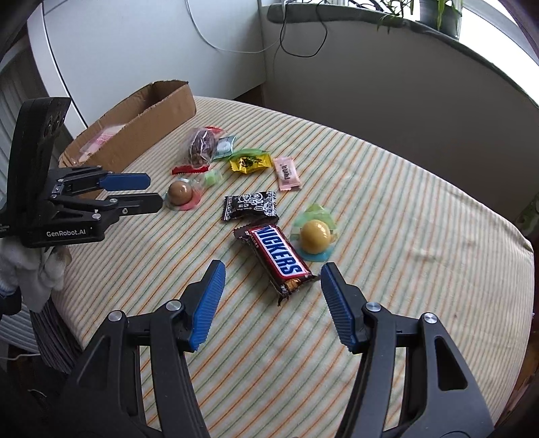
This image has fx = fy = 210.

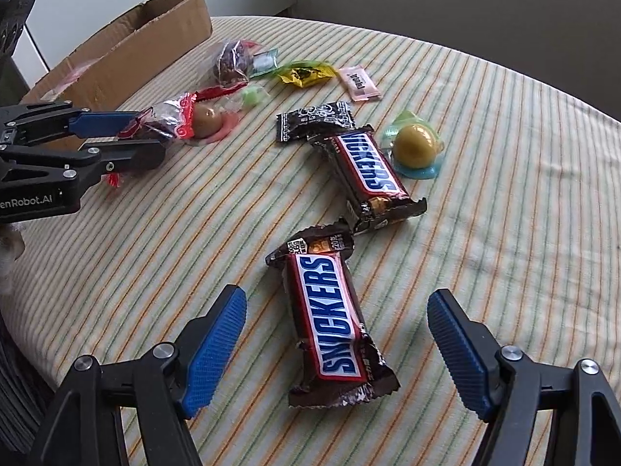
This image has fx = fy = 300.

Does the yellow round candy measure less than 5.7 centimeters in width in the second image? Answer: yes
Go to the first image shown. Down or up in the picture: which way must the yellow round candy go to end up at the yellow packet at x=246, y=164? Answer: up
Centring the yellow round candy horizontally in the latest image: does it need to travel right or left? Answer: left
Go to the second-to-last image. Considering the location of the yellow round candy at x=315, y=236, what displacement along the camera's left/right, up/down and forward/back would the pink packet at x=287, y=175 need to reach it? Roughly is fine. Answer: 2 centimeters to the right; 6 centimeters down; 5 centimeters back
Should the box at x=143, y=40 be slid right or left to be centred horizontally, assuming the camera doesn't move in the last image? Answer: right
